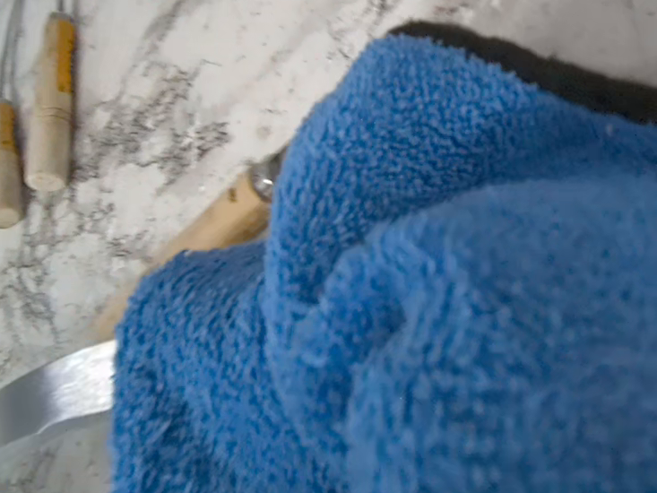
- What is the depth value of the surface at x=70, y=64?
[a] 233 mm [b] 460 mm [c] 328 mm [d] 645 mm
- [b]
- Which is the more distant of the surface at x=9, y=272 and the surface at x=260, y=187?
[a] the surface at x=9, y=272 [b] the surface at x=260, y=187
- [a]
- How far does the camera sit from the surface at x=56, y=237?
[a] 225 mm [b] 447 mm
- [b]
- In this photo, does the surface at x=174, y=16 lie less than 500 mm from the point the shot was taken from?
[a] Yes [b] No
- [a]
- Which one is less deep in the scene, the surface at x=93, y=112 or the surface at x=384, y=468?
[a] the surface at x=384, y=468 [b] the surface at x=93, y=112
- [a]
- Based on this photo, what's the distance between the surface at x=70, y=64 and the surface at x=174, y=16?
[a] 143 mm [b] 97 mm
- [a]
